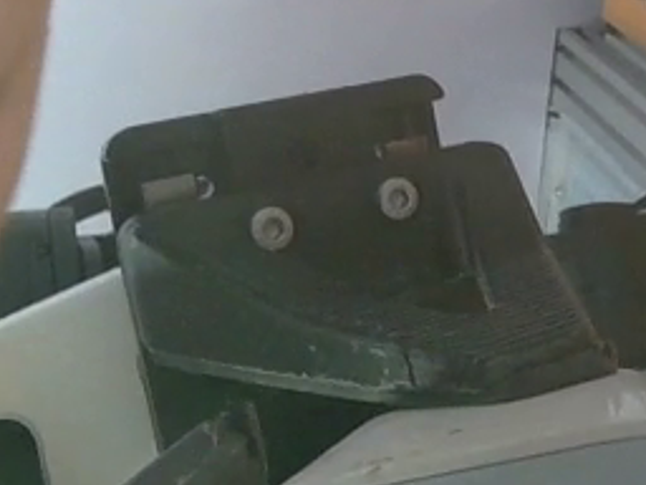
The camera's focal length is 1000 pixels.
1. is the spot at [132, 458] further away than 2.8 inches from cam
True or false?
True.
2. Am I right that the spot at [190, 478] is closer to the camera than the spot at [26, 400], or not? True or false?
True.
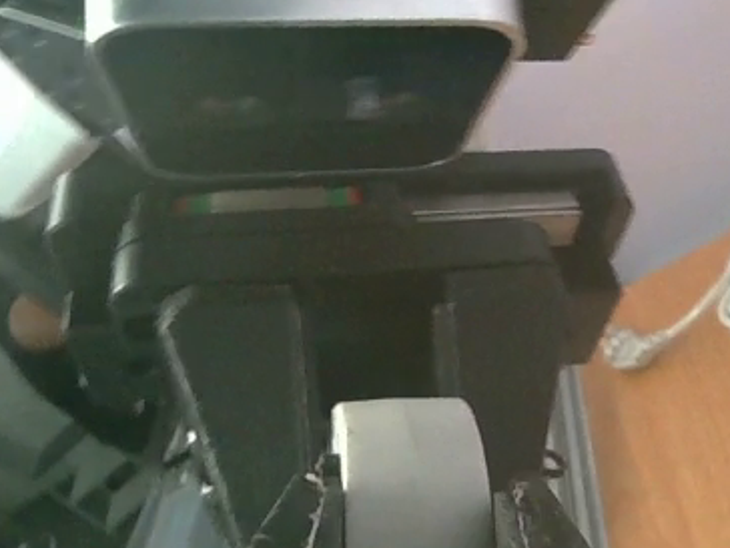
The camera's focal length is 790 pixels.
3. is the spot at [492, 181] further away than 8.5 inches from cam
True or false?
False.
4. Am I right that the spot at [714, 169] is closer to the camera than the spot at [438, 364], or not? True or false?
False.
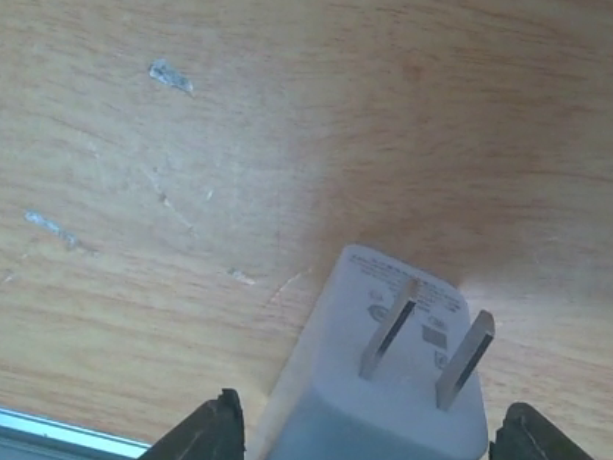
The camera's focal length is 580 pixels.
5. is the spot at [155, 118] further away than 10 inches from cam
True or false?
False.
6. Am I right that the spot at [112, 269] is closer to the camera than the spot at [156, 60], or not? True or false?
False.
